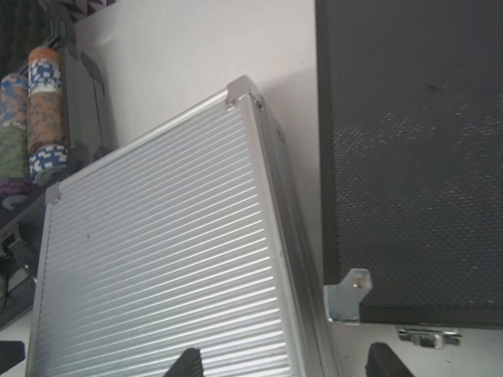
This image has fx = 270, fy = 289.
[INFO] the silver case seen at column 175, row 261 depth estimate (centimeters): 17
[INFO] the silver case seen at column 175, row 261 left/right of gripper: left
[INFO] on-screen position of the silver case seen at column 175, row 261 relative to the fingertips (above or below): above
